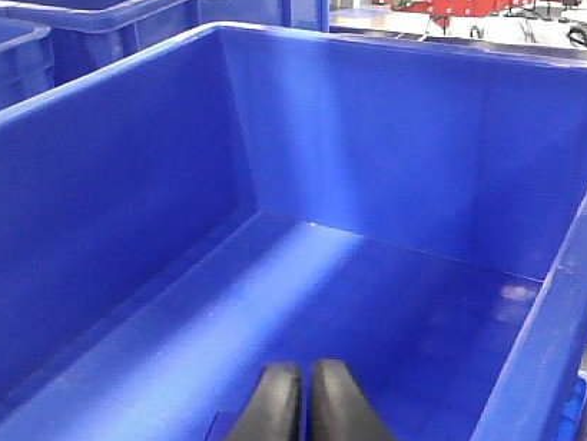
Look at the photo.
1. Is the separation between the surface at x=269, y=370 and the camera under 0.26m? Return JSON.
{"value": true}
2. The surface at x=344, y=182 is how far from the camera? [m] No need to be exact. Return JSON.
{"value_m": 0.58}
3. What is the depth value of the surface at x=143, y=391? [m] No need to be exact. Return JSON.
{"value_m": 0.45}
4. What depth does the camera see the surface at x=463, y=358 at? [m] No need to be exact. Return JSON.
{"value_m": 0.46}
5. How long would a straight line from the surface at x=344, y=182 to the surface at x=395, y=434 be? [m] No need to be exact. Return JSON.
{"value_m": 0.23}
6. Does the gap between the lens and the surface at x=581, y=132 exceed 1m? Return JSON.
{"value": false}
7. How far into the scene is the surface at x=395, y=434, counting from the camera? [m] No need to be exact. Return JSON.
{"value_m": 0.41}
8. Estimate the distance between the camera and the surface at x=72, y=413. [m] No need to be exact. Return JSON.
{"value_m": 0.44}
